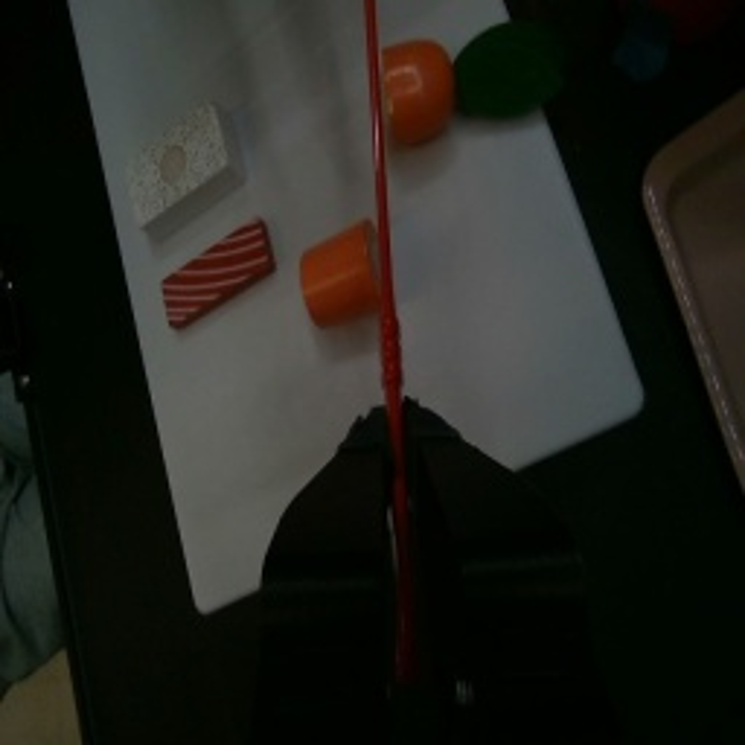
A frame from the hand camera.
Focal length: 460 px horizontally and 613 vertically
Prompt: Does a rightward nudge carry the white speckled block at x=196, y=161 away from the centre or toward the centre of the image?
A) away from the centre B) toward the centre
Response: B

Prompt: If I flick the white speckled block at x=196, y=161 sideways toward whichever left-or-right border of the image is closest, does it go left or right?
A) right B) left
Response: B

